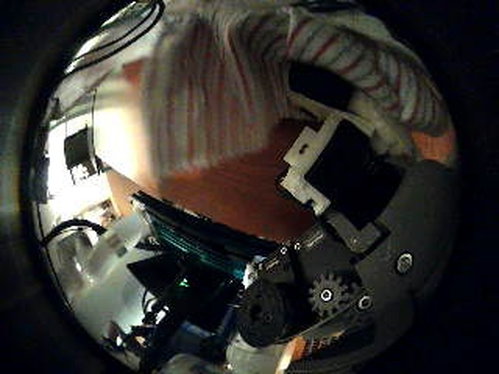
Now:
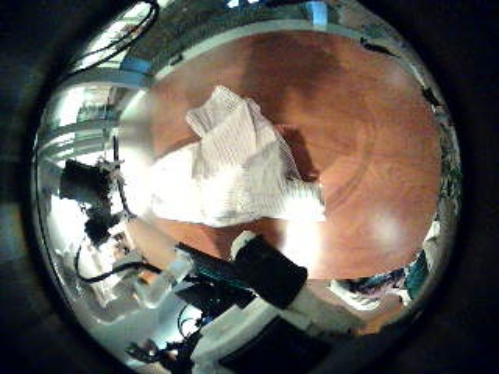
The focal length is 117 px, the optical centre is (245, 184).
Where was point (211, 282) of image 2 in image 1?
[177, 254]
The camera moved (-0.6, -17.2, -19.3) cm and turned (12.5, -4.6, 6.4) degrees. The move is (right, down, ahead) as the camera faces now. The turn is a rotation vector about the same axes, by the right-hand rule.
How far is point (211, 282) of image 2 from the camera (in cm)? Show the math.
In image 1: (177, 254)
Lens distortion: too large to triangulate
Estimated depth: about 49.2 cm
